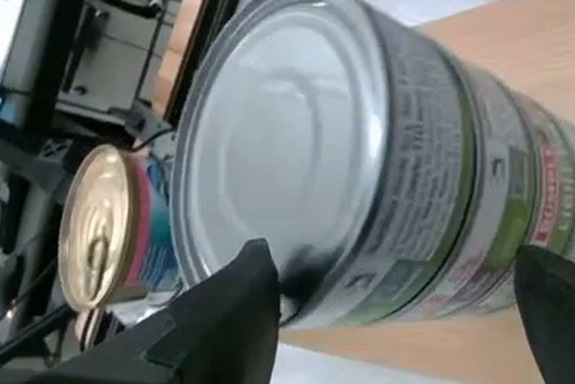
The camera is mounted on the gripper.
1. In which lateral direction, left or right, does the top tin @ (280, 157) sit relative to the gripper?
Left, no doubt.
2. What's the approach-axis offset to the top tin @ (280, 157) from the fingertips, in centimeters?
1.6 centimeters more.
